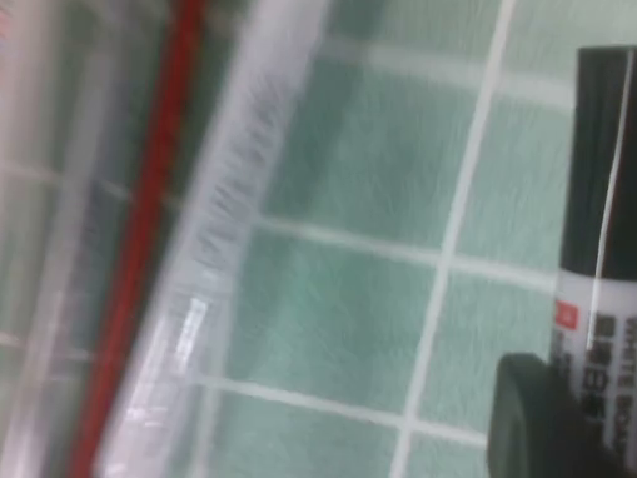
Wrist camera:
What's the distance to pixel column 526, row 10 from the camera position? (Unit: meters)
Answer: Roughly 0.188 meters.
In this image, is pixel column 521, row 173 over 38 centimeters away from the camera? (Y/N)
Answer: N
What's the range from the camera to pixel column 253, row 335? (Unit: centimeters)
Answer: 19.3 centimeters or so.
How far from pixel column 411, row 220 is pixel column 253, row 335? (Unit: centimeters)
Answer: Around 5.0 centimeters, point to point.
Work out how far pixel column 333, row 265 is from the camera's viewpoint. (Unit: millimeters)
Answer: About 193 millimeters.
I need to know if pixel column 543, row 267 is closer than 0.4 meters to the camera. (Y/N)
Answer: Y
